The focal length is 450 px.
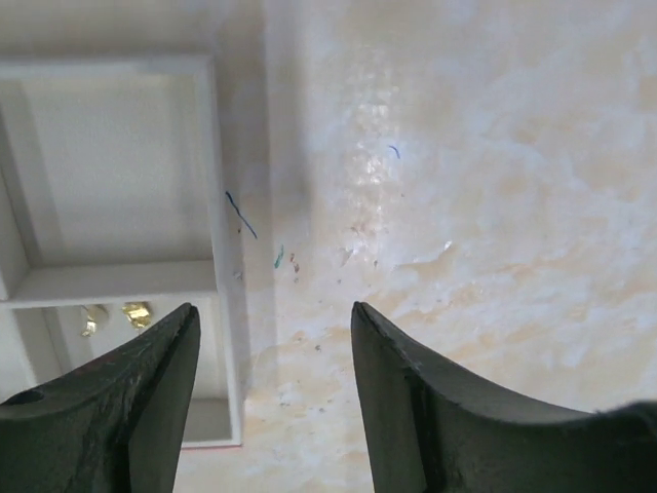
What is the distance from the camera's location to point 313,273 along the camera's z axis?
19.7 centimetres

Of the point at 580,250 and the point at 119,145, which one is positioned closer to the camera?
the point at 119,145

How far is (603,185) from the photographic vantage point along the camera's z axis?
0.634ft

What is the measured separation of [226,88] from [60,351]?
0.481ft

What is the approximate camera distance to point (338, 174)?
0.582 ft

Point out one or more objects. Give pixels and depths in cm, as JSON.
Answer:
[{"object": "counter", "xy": [519, 205], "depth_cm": 19.4}]

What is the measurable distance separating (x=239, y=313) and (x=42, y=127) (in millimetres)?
110

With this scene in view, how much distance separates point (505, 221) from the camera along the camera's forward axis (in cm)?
19.7

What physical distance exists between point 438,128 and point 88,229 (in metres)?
0.145

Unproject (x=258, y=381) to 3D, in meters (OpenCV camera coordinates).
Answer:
(-0.036, 0.068, 0.222)

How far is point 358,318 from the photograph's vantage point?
140 mm

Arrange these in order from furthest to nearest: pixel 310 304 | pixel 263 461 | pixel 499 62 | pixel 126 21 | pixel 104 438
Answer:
pixel 263 461 → pixel 310 304 → pixel 499 62 → pixel 126 21 → pixel 104 438

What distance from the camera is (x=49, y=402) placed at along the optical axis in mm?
65

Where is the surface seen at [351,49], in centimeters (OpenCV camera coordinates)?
(0.8, -6.9, 15.6)

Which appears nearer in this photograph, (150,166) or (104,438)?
(104,438)

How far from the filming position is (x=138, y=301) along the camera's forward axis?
0.191 metres

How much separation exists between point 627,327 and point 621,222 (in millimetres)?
65

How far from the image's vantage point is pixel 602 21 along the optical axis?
0.162 meters
